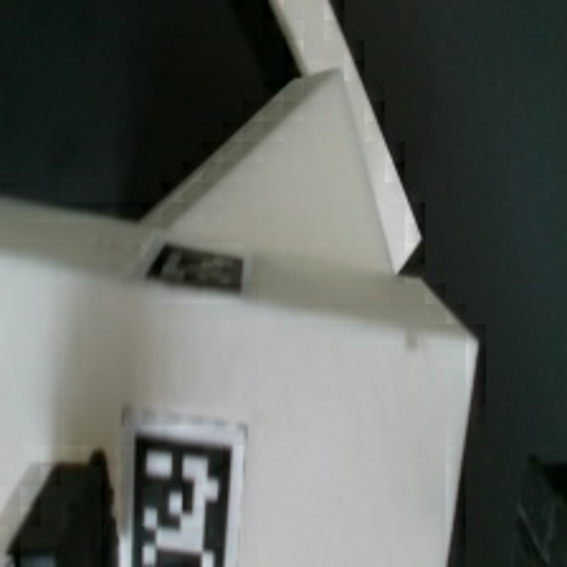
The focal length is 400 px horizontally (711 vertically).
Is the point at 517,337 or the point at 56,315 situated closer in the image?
the point at 56,315

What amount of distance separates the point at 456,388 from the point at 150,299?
0.064 metres

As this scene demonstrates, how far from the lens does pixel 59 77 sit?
223 mm

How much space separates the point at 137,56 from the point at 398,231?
0.509 ft

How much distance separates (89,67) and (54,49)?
0.019 m

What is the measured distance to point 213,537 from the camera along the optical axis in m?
0.086

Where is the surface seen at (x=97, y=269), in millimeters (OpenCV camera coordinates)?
(-38, -1, 81)

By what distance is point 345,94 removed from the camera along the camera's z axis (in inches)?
4.16

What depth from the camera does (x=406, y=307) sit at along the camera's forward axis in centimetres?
9.4

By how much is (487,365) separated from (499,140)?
83mm

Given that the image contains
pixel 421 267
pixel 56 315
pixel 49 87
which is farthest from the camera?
pixel 421 267

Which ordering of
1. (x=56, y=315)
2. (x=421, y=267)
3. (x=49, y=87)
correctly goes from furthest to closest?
(x=421, y=267) > (x=49, y=87) > (x=56, y=315)

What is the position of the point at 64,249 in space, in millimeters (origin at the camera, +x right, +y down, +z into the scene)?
(-49, -4, 89)

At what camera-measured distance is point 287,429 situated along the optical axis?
8.4 cm

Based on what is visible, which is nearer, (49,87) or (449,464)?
(449,464)

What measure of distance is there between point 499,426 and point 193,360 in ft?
0.852

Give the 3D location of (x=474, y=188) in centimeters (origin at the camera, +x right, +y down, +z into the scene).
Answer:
(11.7, -3.2, 25.2)

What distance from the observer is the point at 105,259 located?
87 millimetres

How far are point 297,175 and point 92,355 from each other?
0.179 ft

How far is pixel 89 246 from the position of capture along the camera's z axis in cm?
9.5

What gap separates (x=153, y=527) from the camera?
0.278 feet

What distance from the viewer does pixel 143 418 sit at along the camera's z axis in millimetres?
82

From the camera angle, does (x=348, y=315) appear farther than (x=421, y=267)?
No
